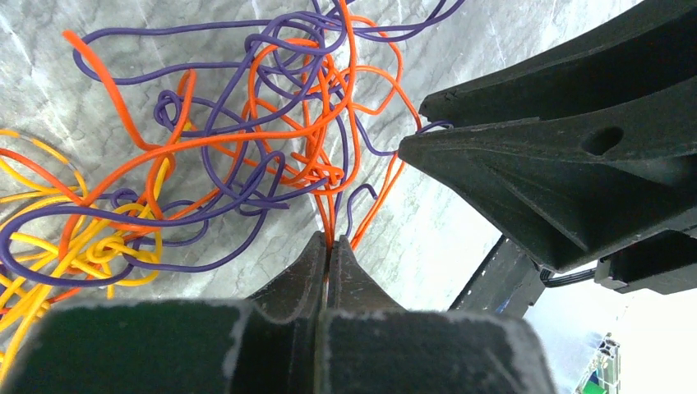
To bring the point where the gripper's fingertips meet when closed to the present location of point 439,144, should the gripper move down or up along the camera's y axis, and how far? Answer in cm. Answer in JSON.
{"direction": "up", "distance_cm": 3.8}

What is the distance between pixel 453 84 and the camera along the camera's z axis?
0.696ft

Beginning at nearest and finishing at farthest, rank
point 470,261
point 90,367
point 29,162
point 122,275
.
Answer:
1. point 90,367
2. point 29,162
3. point 122,275
4. point 470,261

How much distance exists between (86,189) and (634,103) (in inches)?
6.35

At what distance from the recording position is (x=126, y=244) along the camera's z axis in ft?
0.401

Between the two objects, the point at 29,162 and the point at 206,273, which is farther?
the point at 206,273

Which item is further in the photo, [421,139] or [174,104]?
[421,139]

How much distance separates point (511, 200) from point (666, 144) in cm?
6.5

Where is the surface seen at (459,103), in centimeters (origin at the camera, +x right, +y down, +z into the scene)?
(4.7, -4.0, 14.8)

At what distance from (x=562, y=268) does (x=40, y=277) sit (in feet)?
0.562

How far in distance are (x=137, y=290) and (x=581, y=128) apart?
15.9 cm

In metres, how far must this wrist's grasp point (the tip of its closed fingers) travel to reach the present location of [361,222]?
0.047

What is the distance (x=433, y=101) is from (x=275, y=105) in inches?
2.68

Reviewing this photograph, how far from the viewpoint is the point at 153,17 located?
116mm

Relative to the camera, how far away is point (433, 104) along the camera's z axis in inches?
6.13

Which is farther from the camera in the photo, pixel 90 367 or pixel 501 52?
pixel 501 52

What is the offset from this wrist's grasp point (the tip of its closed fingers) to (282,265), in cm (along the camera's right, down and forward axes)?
(-2.6, 1.5, 2.4)

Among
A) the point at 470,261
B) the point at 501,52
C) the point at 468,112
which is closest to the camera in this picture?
the point at 468,112

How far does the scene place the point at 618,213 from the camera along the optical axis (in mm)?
108

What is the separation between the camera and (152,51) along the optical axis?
0.118 meters

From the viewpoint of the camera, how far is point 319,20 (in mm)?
137

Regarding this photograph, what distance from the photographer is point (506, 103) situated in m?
0.138

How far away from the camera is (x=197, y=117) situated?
0.132 m

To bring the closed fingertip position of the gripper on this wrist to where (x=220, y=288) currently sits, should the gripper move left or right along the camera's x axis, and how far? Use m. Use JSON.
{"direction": "left", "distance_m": 0.050}

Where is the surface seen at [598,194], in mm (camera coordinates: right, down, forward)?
(80, -1, 111)

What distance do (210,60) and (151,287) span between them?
90 mm

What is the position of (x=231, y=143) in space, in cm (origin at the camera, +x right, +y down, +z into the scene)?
(-4.6, -2.2, 14.0)
